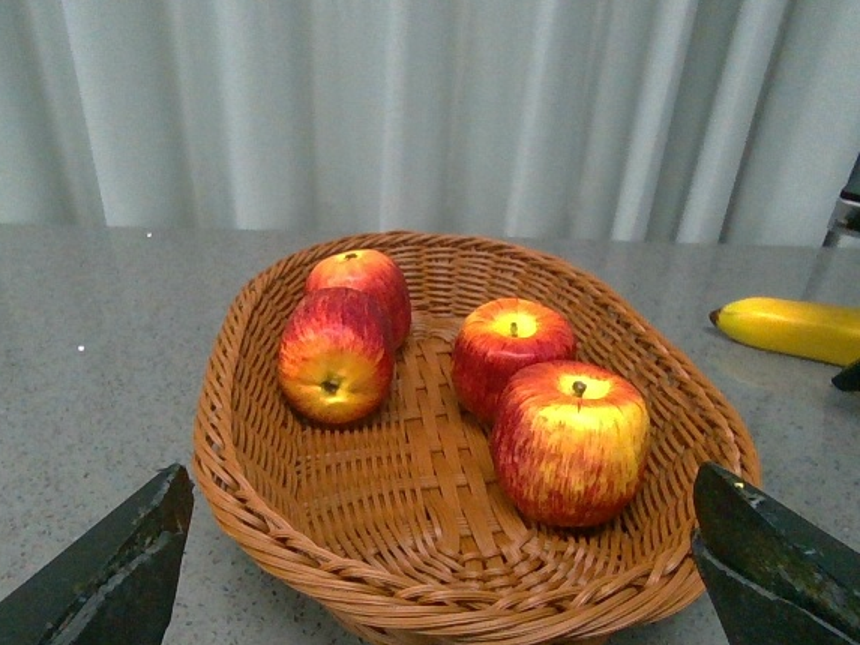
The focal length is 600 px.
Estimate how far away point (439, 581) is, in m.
0.25
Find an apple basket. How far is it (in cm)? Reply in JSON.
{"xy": [351, 570], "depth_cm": 18.7}
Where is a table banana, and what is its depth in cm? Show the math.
Position in the image: (793, 327)
Endpoints: (783, 353), (789, 299)
Size in pixels = √((789 − 783)² + (353 − 299)²) = 54 px
True size ≈ 4.1 cm
Distance = focal length × true size / size in pixels = 600 × 4.1 / 54 = 45.6 cm
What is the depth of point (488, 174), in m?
0.66
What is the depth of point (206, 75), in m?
0.62
